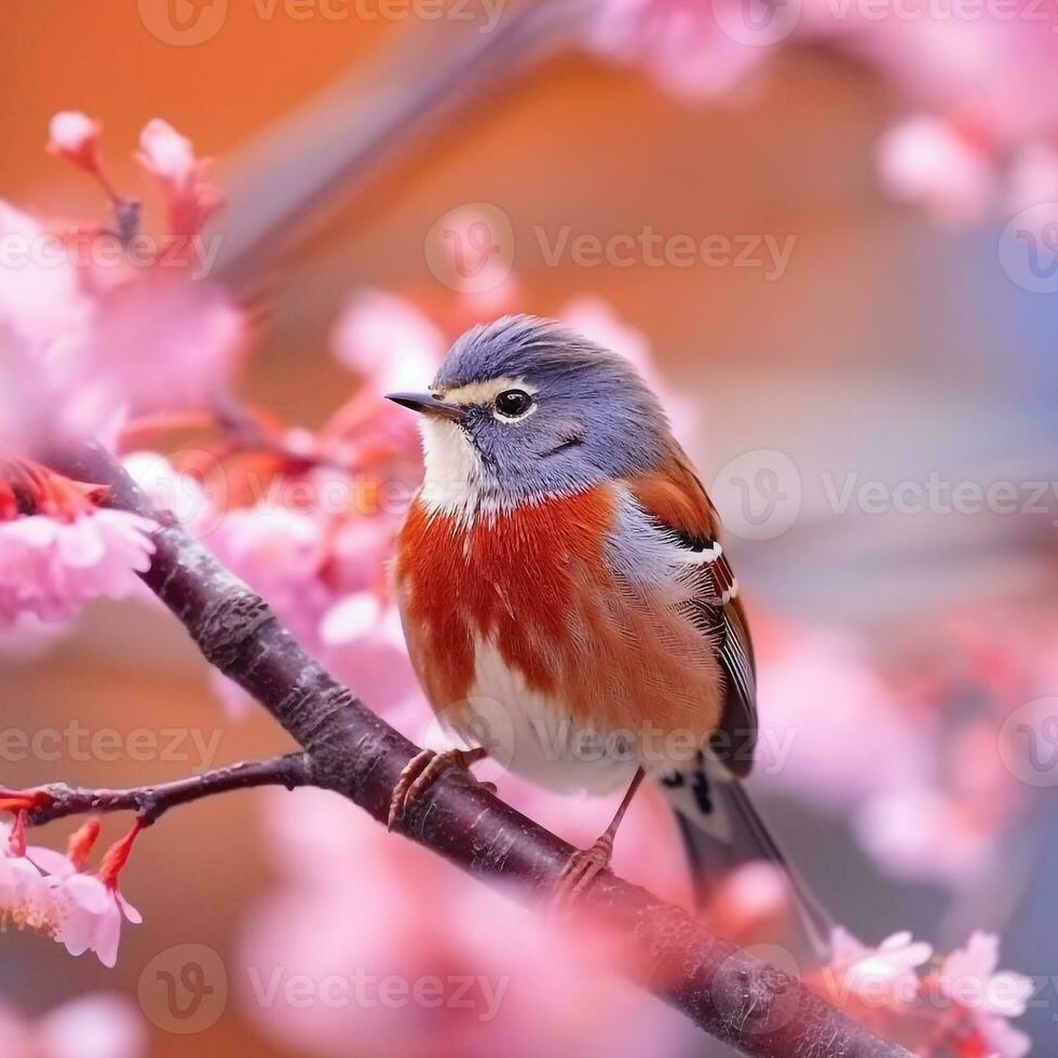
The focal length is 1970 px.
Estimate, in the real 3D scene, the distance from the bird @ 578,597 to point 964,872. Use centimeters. 14.0 centimeters
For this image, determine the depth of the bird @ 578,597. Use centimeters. 28.7 centimeters from the camera.
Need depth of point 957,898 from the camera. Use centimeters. Depth: 39.1 centimeters.
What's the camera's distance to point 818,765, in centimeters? That's 40.7 centimeters.
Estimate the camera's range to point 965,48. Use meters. Roughly 0.388 meters.
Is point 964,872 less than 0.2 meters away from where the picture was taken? no
